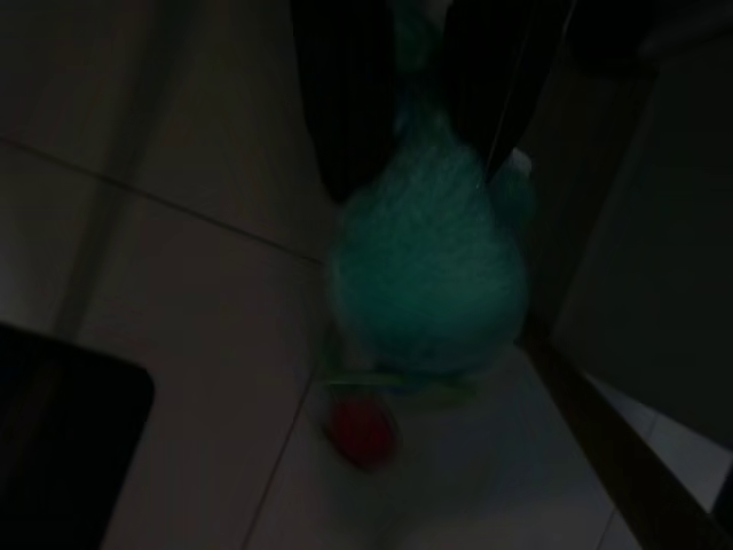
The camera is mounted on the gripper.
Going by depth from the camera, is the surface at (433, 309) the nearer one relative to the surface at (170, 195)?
yep

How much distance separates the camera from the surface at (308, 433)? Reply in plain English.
Approximately 733 millimetres.

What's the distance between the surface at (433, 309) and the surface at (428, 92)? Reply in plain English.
Straight line: 40 millimetres.

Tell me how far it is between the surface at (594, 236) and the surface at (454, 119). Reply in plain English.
That's roughly 610 millimetres.

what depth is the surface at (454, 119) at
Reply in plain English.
82 millimetres or so.

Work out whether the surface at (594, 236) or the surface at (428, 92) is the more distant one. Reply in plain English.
Looks like the surface at (594, 236).

